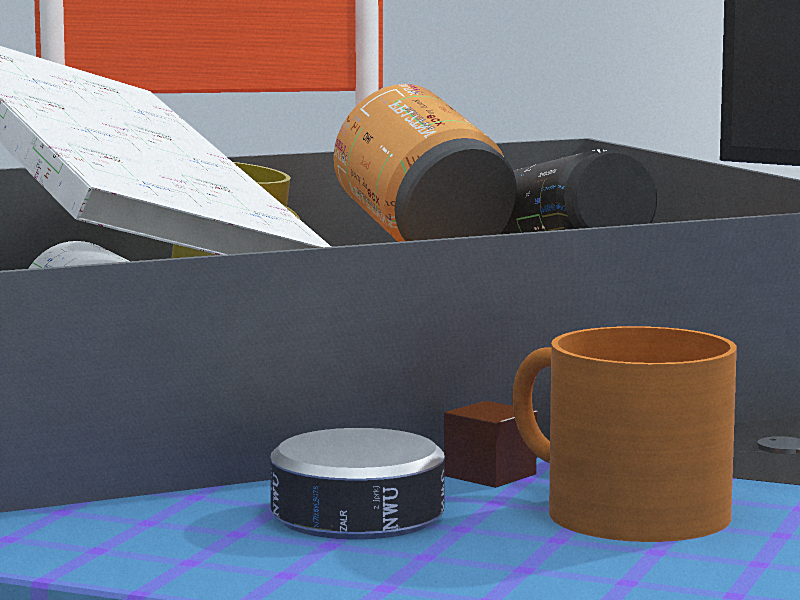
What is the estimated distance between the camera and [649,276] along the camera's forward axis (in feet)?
3.846

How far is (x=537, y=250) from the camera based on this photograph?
113.9 cm

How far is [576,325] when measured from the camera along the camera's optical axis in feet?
3.798

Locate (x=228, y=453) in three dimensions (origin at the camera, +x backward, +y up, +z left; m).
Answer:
(-1.082, -0.079, 0.088)

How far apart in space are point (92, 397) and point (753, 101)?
68.0cm

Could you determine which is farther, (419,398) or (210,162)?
(210,162)

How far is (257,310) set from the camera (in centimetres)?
107.5

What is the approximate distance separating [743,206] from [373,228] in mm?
278

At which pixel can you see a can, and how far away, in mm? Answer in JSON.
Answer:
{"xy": [357, 483], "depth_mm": 984}

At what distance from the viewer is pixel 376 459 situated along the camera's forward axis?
100.1cm

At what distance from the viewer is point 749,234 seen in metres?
1.196

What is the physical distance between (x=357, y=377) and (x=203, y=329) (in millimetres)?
91

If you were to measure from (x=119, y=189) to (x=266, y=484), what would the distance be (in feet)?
0.590

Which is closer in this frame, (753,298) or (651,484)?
(651,484)

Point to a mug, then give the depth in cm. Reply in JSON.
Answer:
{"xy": [635, 431], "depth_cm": 98.0}

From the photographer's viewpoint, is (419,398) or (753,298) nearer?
(419,398)

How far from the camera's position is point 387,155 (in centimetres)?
132.5

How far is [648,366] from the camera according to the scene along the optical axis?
38.33 inches

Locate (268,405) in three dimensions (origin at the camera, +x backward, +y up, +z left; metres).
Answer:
(-1.087, -0.055, 0.068)
